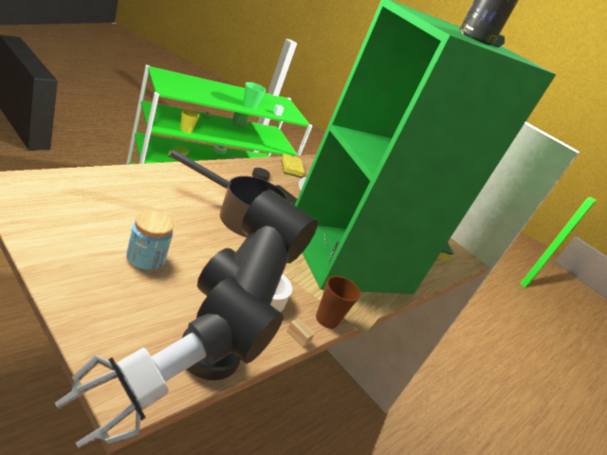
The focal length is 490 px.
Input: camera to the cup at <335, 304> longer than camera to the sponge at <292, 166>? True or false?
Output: false
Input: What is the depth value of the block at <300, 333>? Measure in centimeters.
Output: 102.5 cm
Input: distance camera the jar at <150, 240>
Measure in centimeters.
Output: 99.7 cm
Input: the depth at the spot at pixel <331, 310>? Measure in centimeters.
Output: 107.5 cm
